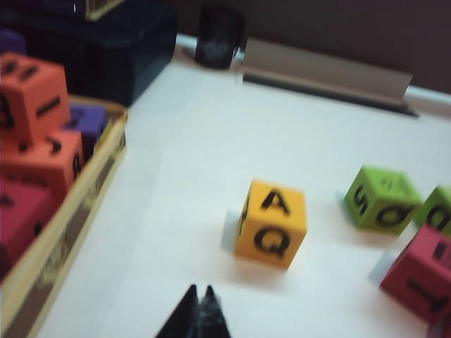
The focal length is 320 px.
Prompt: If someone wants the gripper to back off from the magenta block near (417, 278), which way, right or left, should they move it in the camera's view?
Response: left

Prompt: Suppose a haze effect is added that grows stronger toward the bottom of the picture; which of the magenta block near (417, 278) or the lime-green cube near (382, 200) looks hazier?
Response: the magenta block

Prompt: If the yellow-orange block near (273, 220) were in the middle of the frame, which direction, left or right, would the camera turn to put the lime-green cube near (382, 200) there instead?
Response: right

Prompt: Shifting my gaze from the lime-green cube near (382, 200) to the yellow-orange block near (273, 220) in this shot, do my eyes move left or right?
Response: left

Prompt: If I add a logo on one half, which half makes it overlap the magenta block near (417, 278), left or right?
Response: right

